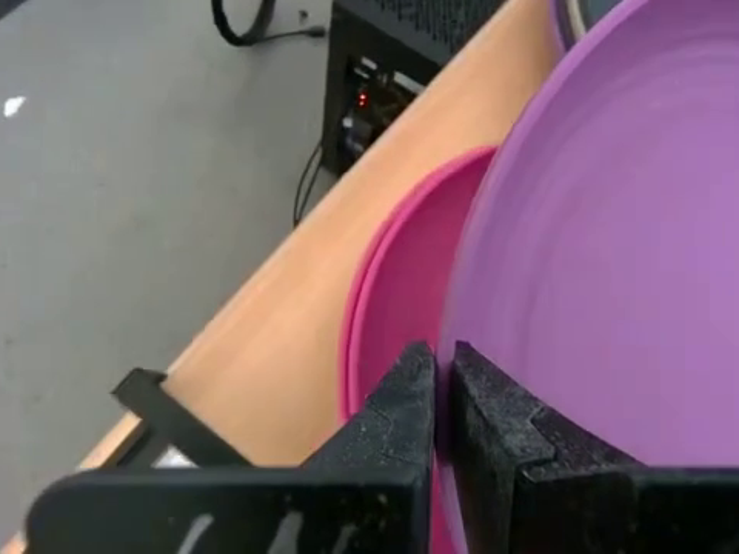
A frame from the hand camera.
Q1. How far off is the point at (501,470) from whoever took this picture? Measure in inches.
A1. Approximately 2.4 inches.

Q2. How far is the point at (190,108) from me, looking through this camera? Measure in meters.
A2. About 1.273 meters from the camera.

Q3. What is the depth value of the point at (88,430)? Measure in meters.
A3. Maybe 1.065 meters.

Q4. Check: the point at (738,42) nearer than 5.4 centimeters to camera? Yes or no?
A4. No.

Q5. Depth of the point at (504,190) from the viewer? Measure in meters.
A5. About 0.110 meters.

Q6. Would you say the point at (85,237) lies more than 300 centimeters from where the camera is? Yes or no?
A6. No.

